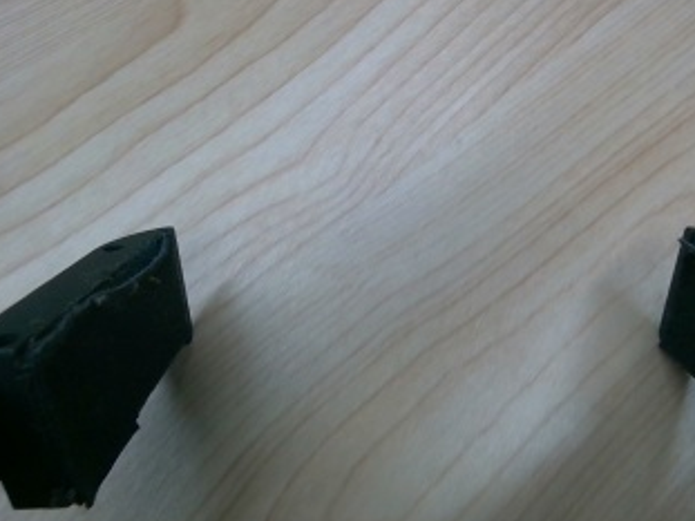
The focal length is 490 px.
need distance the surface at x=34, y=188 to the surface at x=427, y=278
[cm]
9.0 cm.
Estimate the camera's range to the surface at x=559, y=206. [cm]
10.2 cm.
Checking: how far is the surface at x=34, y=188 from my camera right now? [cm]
11.4 cm.
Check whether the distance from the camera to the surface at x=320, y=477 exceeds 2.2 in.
Yep.
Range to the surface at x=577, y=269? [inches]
3.8 in.
